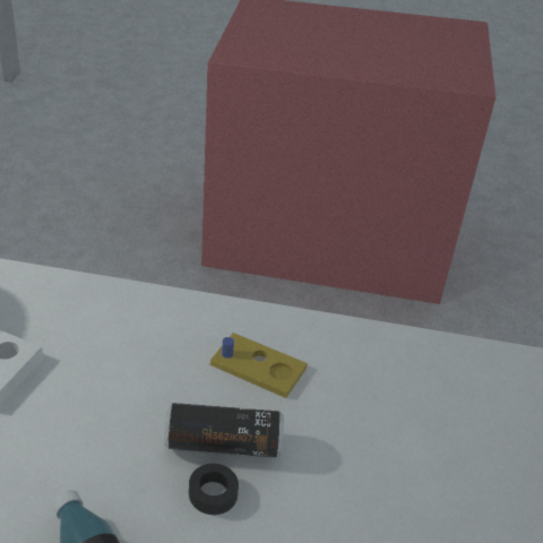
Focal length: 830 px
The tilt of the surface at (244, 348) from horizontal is 0 degrees.
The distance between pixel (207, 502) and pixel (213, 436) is 8 cm.
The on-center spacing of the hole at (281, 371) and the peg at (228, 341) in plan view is 7 cm.
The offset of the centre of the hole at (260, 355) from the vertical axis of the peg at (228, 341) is 4 cm.
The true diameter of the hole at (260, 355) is 2 cm.
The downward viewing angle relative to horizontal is 39 degrees.
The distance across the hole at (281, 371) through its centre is 3 cm.
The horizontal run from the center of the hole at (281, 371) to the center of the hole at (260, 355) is 4 cm.
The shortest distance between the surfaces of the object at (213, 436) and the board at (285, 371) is 6 cm.
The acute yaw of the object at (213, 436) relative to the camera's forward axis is 87 degrees.
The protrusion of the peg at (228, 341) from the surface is 2 cm.
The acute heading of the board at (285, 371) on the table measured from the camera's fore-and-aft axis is 67 degrees.
